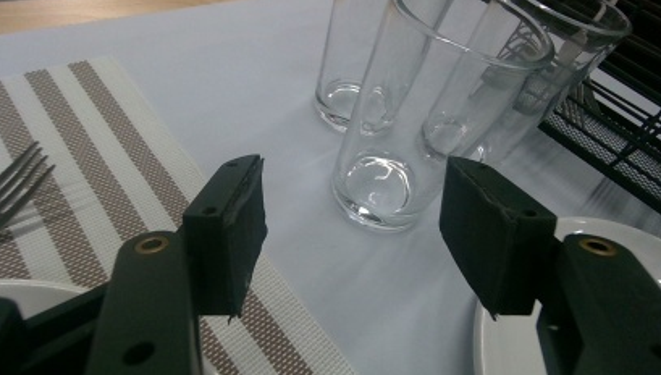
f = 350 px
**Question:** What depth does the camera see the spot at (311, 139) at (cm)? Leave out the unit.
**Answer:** 22.5

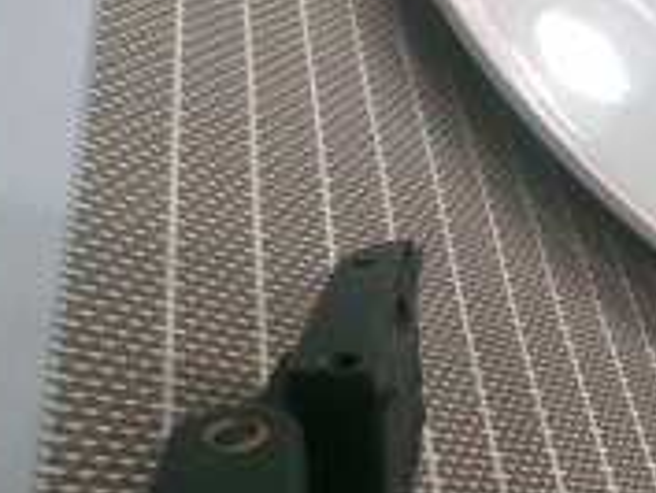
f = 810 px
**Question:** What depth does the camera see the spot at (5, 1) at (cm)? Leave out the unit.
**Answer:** 13.9

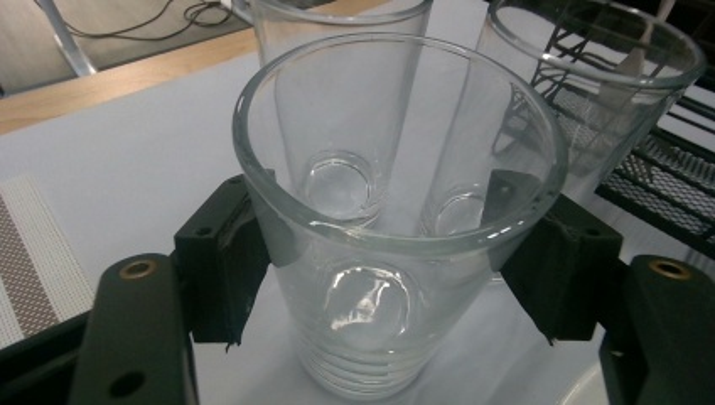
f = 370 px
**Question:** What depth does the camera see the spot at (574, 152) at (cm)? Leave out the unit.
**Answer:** 10.9

